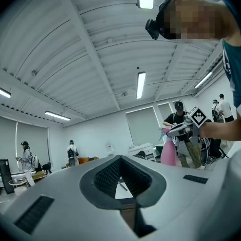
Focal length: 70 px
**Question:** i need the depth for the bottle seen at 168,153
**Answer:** The depth of the bottle seen at 168,153 is 28.9 centimeters.

